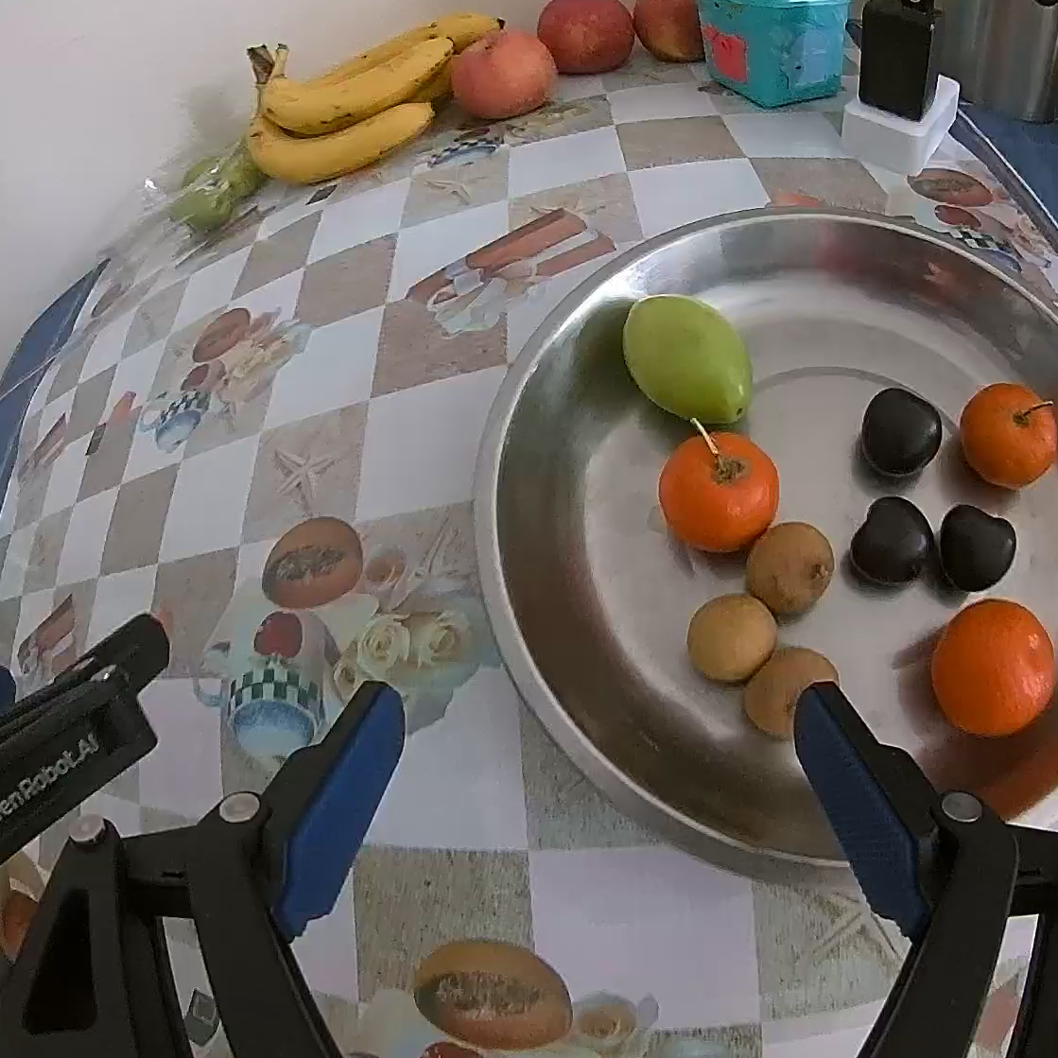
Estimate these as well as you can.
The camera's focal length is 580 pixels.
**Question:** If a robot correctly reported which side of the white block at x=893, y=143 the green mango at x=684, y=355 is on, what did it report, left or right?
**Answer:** left

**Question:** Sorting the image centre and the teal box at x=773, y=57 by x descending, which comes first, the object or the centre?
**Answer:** the object

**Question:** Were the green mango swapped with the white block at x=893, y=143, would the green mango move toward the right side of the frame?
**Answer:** yes

